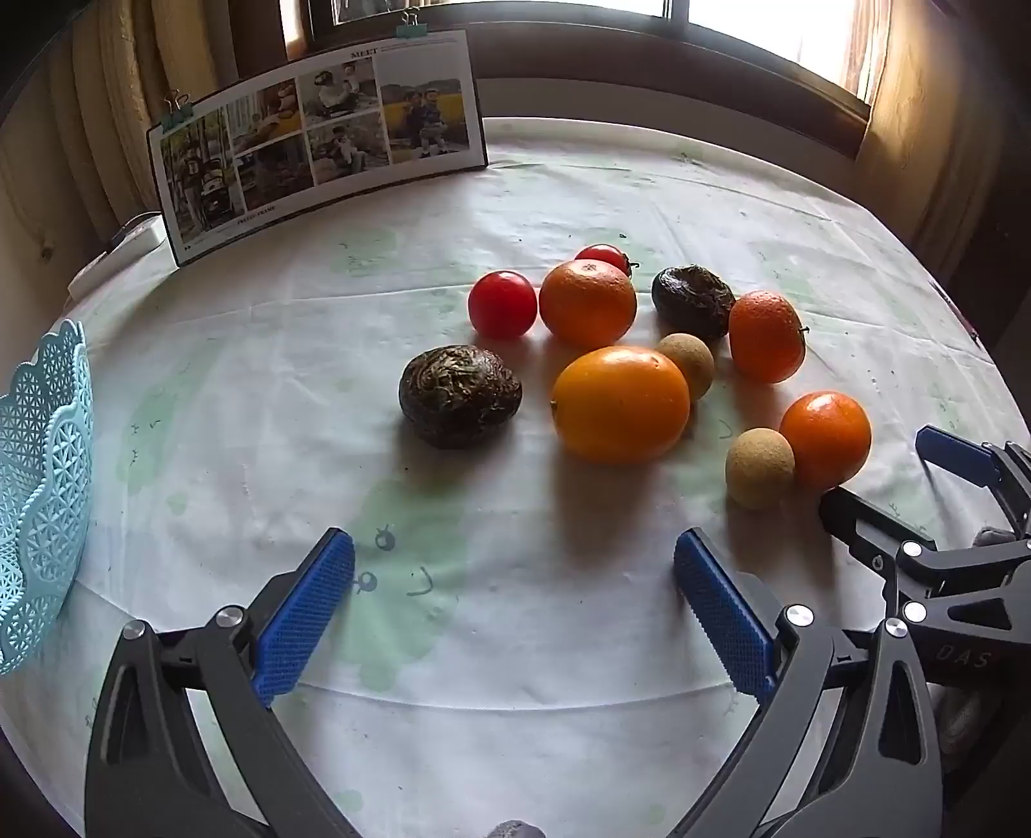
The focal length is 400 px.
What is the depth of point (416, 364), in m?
0.130
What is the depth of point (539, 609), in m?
0.104
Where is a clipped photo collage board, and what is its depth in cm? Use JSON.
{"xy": [320, 129], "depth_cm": 22.6}
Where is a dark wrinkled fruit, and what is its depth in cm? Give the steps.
Position in the image: (456, 394)
Edge pixels: (412, 423), (503, 362)
Size in pixels = sqrt((503 - 412)^2 + (423 - 362)^2) = 110 px
Physical size ≈ 3.6 cm
Distance from the camera = focal length * physical size / size in pixels = 400 * 3.6 / 110 = 13.1 cm
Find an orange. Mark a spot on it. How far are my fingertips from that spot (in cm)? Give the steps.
Where the fingertips would meet: at (511, 527), depth ≈ 13.1 cm
Orange: at (620, 403), depth ≈ 11.1 cm
Ahead = object depth - fingertip depth = 11.1 - 13.1 = -2.0 cm
Right of the fingertips ≈ 3.2 cm
Down from the fingertips ≈ -4.1 cm
Straight-line distance = sqrt(ahead^2 + right^2 + down^2) = sqrt((-2.0)^2 + 3.2^2 + (-4.1)^2) = 5.6 cm
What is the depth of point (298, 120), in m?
0.213
